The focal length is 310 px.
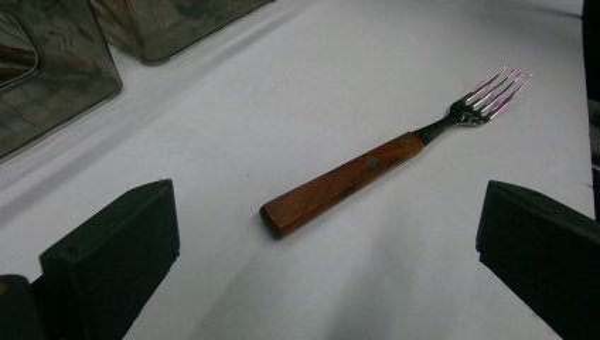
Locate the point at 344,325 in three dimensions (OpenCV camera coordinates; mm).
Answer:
(17, 59, 117)

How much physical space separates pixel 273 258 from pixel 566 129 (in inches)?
8.61

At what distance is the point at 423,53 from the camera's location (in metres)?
0.252

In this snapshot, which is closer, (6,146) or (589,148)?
(6,146)

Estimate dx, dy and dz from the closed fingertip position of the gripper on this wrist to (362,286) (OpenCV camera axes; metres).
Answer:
(0.017, 0.041, 0.014)

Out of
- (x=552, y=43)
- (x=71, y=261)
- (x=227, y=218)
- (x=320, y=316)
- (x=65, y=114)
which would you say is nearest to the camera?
(x=71, y=261)

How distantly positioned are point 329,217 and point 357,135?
0.060 m

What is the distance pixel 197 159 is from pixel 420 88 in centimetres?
16.2

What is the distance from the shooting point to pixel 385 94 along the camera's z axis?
0.211 metres

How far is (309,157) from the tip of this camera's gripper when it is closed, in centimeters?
5.6

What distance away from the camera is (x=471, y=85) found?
0.230 metres

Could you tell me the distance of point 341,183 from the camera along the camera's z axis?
14.8 centimetres

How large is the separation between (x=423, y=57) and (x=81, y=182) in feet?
0.814

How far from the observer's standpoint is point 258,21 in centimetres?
25.3

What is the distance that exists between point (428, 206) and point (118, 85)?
0.613 ft

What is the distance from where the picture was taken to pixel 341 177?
0.493 feet

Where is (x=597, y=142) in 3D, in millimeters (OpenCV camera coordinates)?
(201, -19, 206)

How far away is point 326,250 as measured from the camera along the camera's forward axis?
13.6cm

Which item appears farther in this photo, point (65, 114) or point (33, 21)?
point (65, 114)

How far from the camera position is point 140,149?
0.159m

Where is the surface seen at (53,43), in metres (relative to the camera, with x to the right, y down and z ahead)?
(-0.113, -0.058, 0.139)

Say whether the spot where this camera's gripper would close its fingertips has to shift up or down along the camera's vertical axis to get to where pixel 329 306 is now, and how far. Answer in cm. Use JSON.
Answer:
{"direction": "down", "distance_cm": 4.6}

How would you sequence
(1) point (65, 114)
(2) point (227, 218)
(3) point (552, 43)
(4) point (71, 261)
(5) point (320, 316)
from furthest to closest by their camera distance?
1. (3) point (552, 43)
2. (1) point (65, 114)
3. (2) point (227, 218)
4. (5) point (320, 316)
5. (4) point (71, 261)

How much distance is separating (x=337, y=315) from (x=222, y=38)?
205 mm

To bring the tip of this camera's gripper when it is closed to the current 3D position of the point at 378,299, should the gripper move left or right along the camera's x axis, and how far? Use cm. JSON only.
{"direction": "right", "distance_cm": 2.2}

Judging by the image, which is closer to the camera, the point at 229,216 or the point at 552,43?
the point at 229,216

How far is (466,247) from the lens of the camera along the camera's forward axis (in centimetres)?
14.4
